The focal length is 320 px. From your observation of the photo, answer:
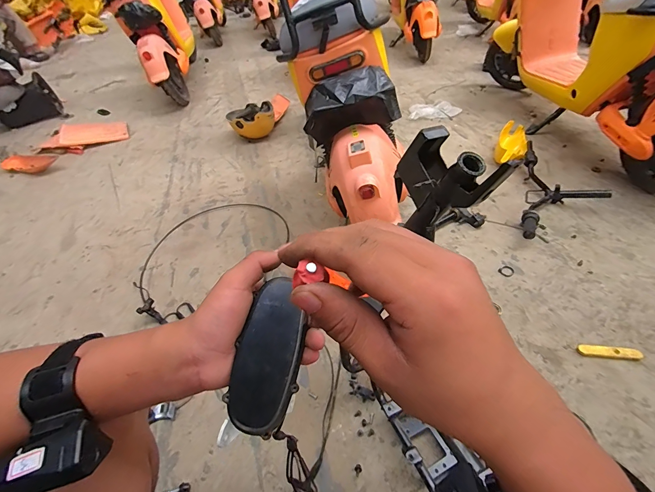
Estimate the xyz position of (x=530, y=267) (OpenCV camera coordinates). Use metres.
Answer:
(0.659, 0.069, 1.025)

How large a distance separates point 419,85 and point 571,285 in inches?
69.60

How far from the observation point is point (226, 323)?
10.37 inches

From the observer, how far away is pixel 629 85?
1.157 meters

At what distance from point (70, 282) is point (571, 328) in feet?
5.032

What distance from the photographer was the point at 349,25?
0.778 metres

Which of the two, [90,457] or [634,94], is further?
[634,94]

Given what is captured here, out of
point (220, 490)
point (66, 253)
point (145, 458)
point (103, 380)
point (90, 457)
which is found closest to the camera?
point (90, 457)

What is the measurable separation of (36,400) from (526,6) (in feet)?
7.260

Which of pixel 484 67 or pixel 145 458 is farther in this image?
pixel 484 67

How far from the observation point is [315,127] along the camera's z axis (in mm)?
860

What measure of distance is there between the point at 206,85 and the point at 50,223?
1.609m

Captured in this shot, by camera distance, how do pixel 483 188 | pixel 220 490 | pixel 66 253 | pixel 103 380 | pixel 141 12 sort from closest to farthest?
pixel 103 380 < pixel 483 188 < pixel 220 490 < pixel 66 253 < pixel 141 12

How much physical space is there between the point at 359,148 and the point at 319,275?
2.407ft

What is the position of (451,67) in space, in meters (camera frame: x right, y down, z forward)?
(0.941, -1.360, 2.407)

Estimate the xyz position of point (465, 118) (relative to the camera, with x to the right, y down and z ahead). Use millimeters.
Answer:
(794, -732, 1819)

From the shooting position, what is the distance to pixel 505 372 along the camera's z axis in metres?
0.137

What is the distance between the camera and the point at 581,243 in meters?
1.092

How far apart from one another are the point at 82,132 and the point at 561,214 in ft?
8.006

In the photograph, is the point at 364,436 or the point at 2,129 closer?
the point at 364,436

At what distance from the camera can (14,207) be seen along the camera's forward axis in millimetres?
1342

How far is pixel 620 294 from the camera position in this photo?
0.934m

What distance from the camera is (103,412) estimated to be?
250mm
